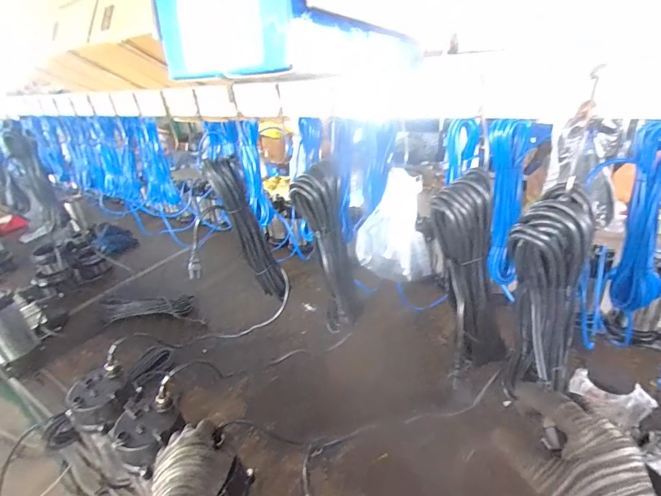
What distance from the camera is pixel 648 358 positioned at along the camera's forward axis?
1.007m

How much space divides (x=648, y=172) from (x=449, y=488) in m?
0.680

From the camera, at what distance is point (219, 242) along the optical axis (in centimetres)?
153.5

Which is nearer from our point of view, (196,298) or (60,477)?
(196,298)

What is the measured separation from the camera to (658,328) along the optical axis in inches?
40.89

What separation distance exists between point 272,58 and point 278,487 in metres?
0.836

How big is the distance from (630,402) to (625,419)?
1.47 inches

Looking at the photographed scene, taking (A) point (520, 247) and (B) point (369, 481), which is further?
(B) point (369, 481)

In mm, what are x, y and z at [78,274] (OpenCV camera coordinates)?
(-1061, 113, 1584)

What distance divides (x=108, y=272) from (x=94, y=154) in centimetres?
57.6

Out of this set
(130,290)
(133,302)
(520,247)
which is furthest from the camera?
(130,290)

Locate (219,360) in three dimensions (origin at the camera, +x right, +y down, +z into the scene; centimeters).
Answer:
(-33.1, 33.7, 112.4)

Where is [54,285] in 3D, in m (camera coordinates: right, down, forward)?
(-1.093, 0.149, 1.491)

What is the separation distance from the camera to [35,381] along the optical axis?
3.919 feet

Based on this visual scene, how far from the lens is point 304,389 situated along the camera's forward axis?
1.013 meters

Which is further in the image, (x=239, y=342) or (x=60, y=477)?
(x=60, y=477)

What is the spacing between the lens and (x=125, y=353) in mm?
1091

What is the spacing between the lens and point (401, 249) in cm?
57.1

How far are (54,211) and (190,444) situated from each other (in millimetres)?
1286

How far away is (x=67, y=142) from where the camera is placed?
70.12 inches

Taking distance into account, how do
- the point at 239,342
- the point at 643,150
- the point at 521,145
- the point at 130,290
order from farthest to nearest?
the point at 130,290, the point at 239,342, the point at 521,145, the point at 643,150

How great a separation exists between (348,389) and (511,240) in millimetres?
670

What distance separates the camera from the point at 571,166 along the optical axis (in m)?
0.690
